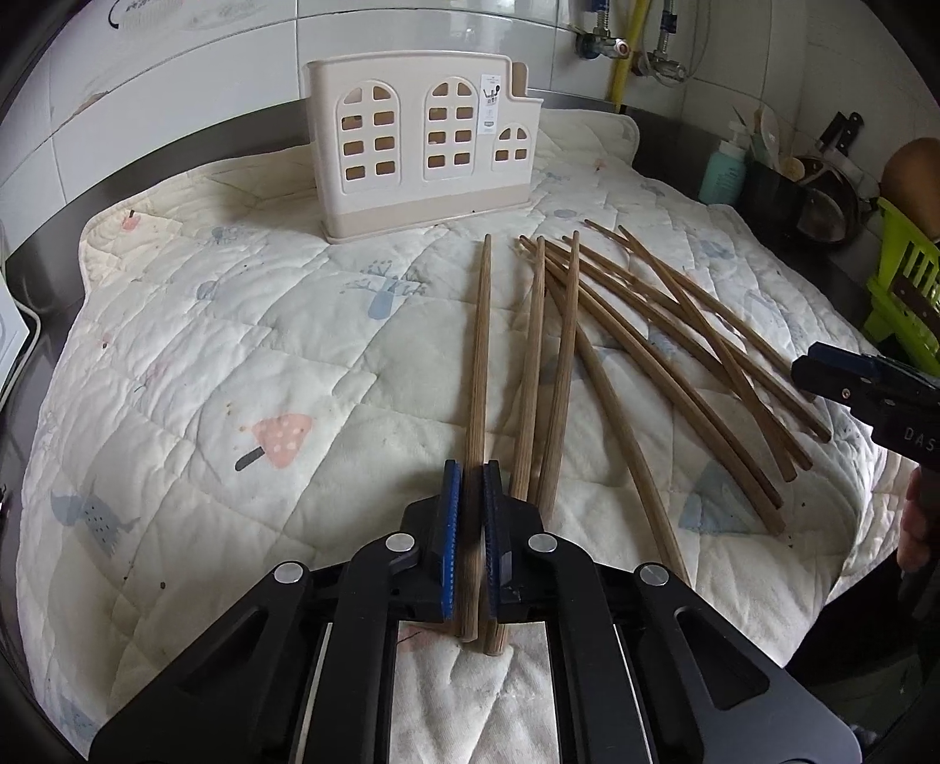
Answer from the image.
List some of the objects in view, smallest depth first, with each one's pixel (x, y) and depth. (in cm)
white plastic basket: [402, 140]; 21.2 cm
teal pump bottle: [723, 180]; 40.1 cm

